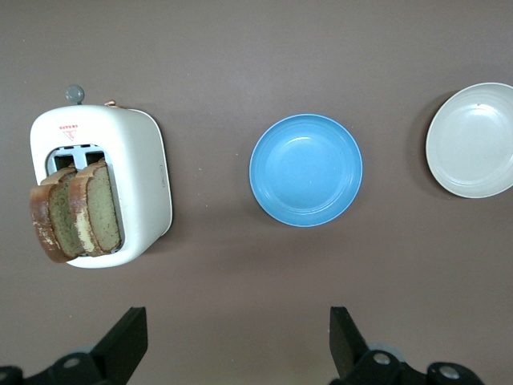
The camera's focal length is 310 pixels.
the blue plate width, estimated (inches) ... 7.9
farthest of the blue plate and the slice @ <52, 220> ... blue plate
